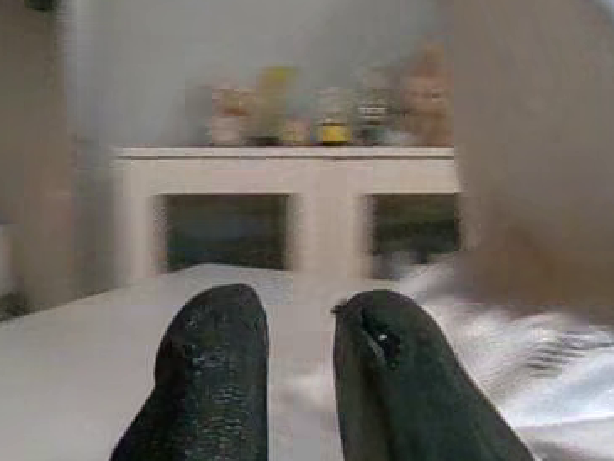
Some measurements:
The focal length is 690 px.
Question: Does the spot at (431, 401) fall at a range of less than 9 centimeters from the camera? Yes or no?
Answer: yes

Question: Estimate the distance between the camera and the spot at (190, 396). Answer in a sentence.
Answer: I'd estimate 6.6 centimeters.

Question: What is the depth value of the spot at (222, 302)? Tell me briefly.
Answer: Roughly 8.7 centimeters.

